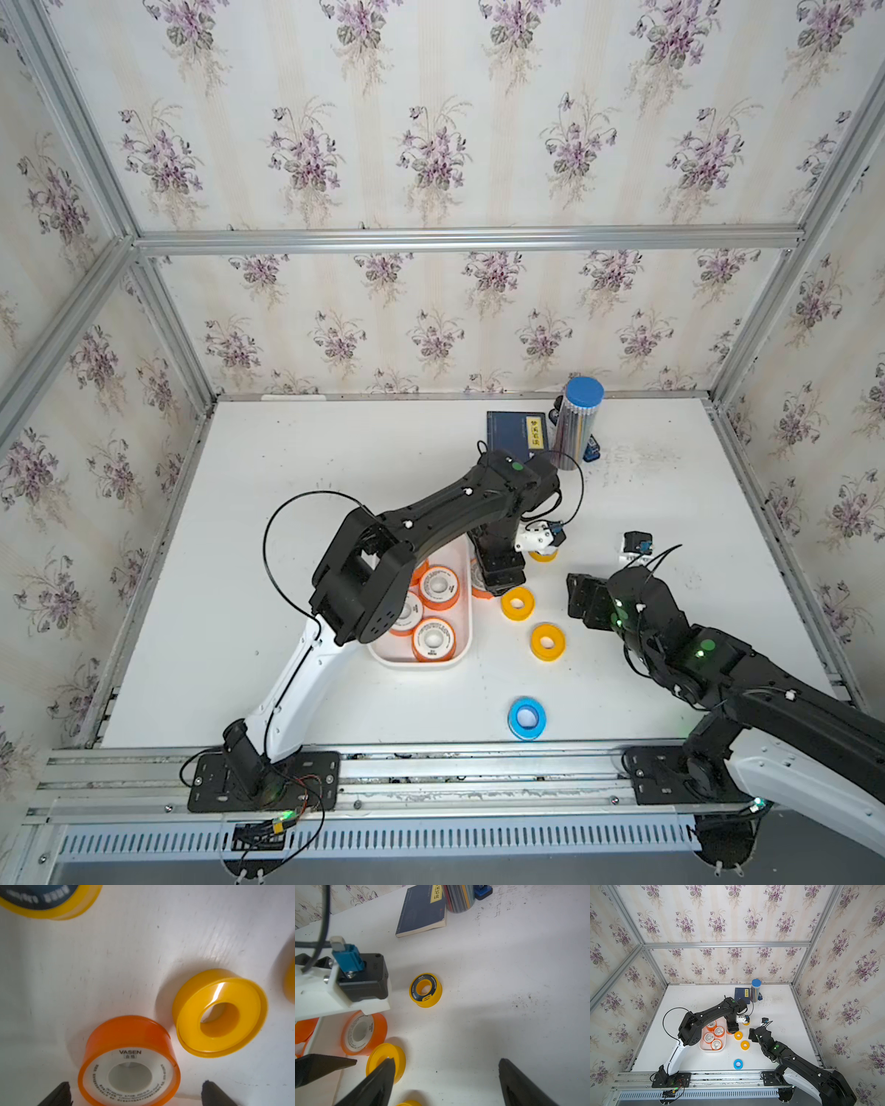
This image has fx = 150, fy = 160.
- finger alignment to the yellow roll @ (219, 1012): 5.7 cm right, 3.1 cm up
- lens-to-yellow roll @ (219, 1012) distance: 11.3 cm
